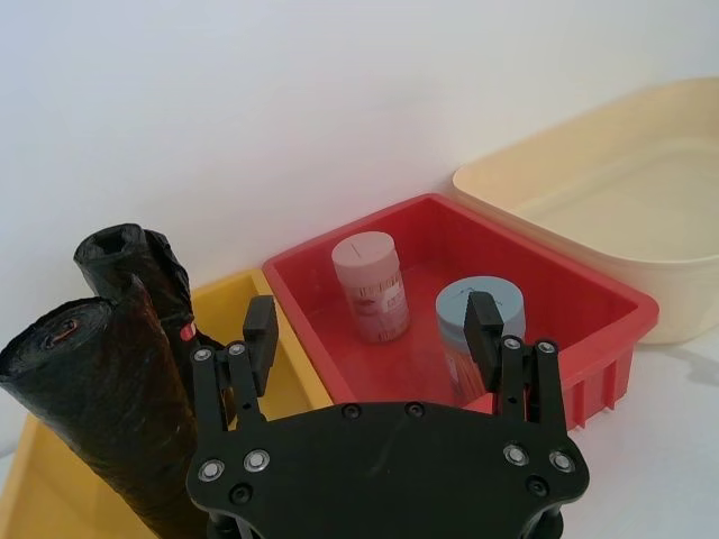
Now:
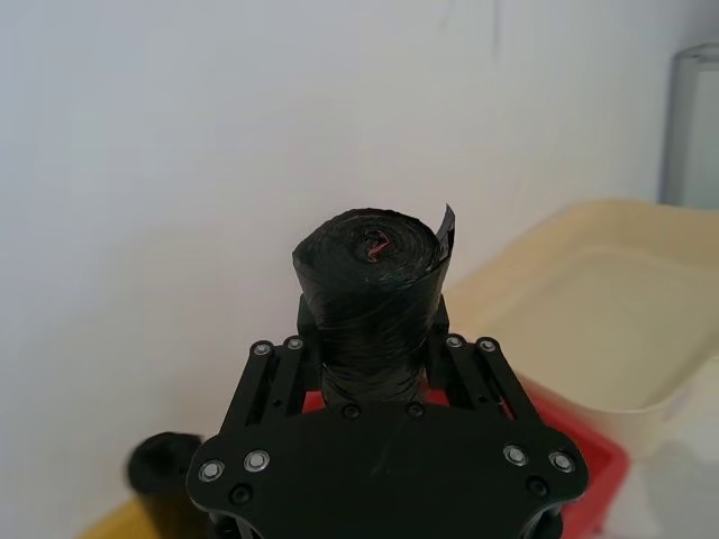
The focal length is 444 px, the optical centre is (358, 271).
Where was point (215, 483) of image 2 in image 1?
on the gripper
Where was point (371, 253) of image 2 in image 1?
moved
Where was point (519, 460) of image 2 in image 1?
on the gripper
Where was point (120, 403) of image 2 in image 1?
[110, 212]
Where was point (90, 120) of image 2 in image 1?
out of view
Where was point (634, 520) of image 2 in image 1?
[662, 397]
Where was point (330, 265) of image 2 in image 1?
moved
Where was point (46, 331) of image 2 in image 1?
[30, 116]
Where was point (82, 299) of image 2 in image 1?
[66, 89]
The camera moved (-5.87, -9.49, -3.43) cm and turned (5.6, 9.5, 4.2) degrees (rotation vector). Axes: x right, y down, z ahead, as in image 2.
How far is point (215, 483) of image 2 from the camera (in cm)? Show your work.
Match in image 1: it moves with the camera, so can't triangulate
Estimated depth: about 10.0 cm
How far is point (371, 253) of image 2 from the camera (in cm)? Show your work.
Match in image 1: it moved, so can't triangulate
Estimated depth: about 15.0 cm
